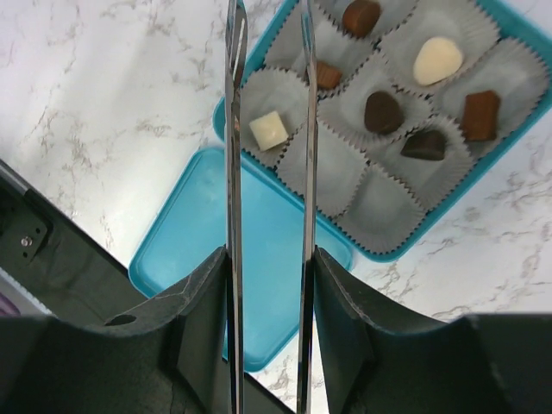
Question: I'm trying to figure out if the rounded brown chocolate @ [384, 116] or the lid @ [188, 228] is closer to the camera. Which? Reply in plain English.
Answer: Of the rounded brown chocolate @ [384, 116] and the lid @ [188, 228], the camera is closer to the rounded brown chocolate.

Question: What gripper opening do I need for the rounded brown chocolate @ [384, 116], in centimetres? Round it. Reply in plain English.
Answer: The rounded brown chocolate @ [384, 116] is roughly 3 centimetres across.

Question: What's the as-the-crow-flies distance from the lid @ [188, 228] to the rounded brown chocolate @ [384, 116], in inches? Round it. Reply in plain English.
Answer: The real-world distance between the lid @ [188, 228] and the rounded brown chocolate @ [384, 116] is approximately 9 inches.

